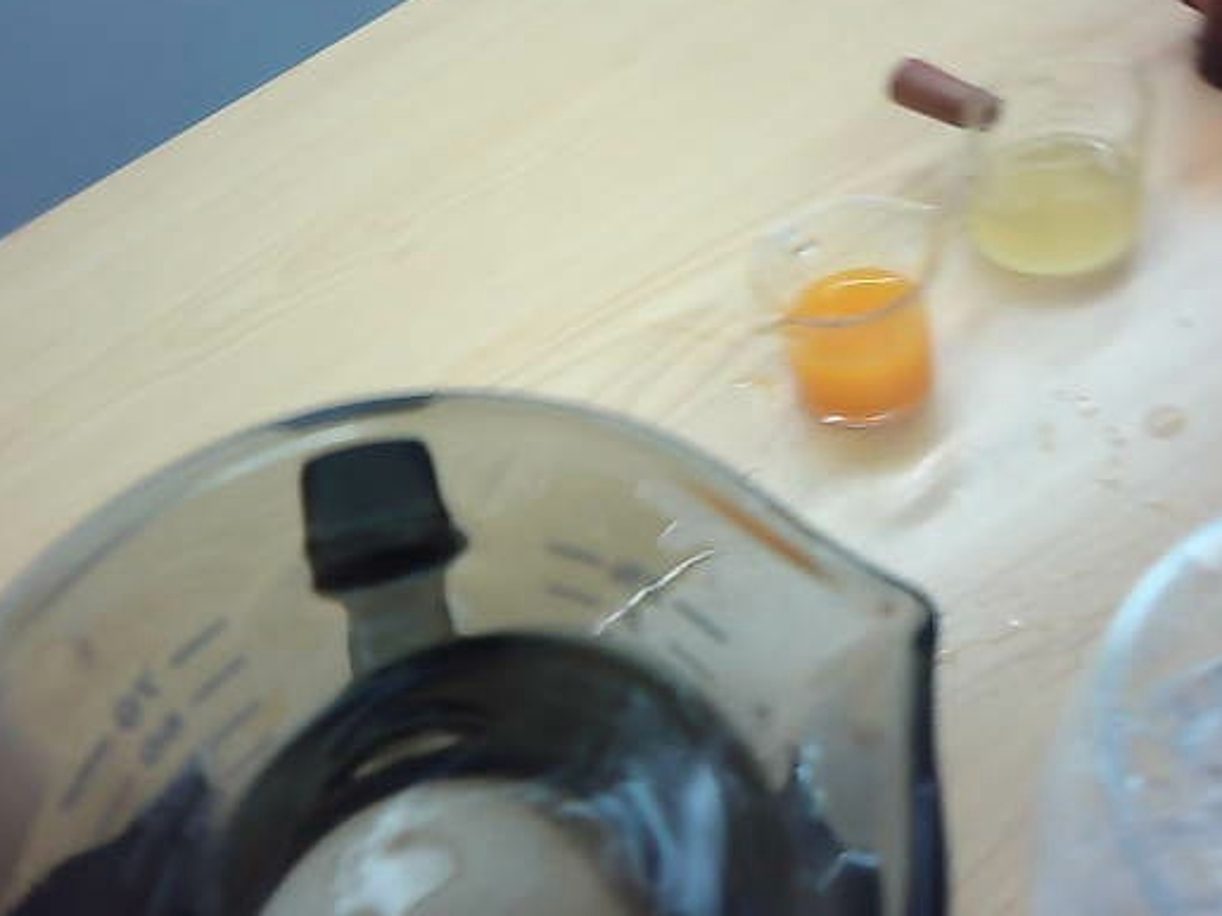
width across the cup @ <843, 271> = 5.2 centimeters.
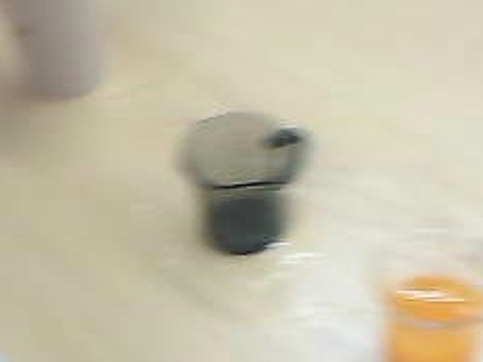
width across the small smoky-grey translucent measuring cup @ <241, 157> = 5.7 centimeters.
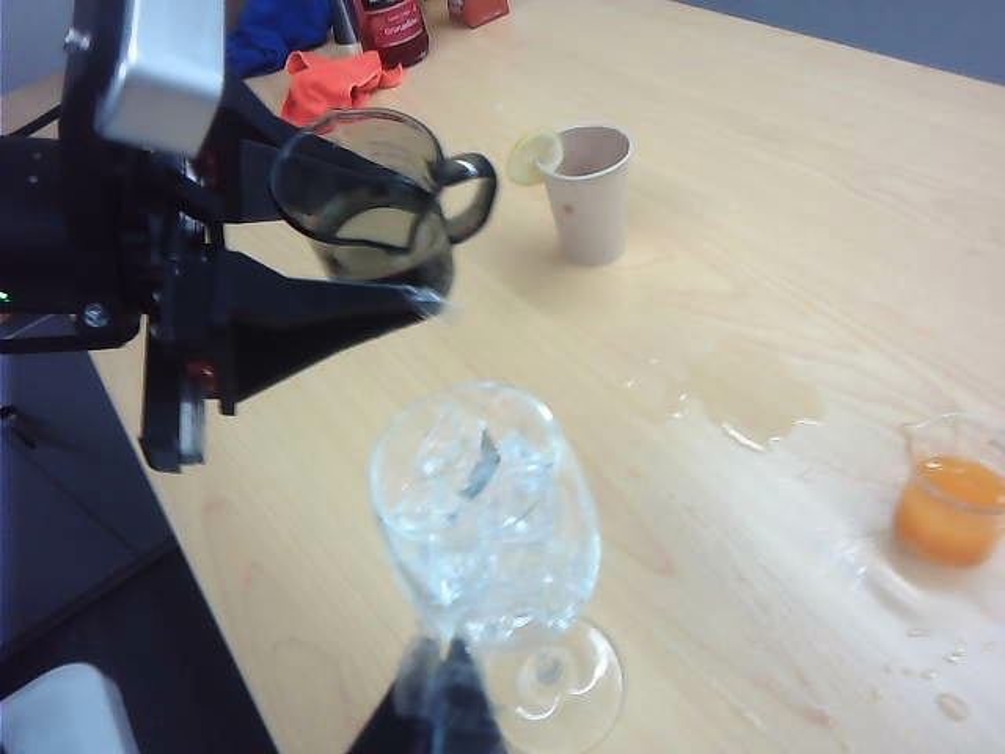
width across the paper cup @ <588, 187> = 6.0 centimeters.
